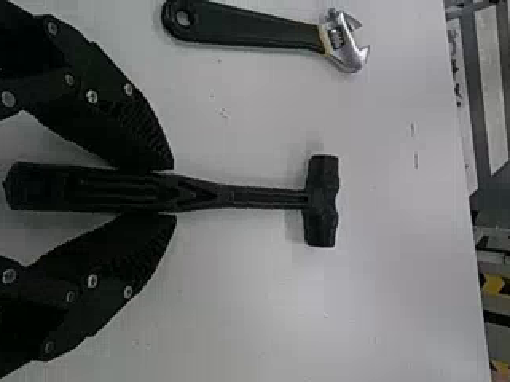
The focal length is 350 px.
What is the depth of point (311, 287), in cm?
25.6
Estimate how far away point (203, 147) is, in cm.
19.9
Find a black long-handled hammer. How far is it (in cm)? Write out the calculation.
Position in the image: (251, 196)
Opposite edges: (8, 201), (335, 201)
Size in the image = 335 - 8 = 327 px
Actual size: about 18.3 cm
Distance = focal length * actual size / size in the image = 350 * 18.3 / 327 = 19.6 cm
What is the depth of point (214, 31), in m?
0.194
